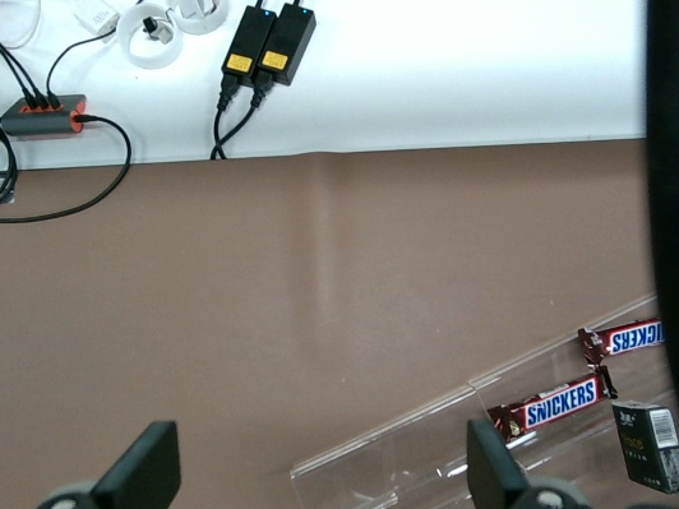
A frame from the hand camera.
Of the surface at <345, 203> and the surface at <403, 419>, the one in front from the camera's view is the surface at <403, 419>.
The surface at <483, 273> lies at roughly 60.7 cm from the camera.
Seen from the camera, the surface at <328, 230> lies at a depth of 63.3 cm.
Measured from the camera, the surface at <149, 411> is 57.9 cm away.
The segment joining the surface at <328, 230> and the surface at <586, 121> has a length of 37.5 cm.
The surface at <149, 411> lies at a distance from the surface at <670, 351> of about 57.1 cm.
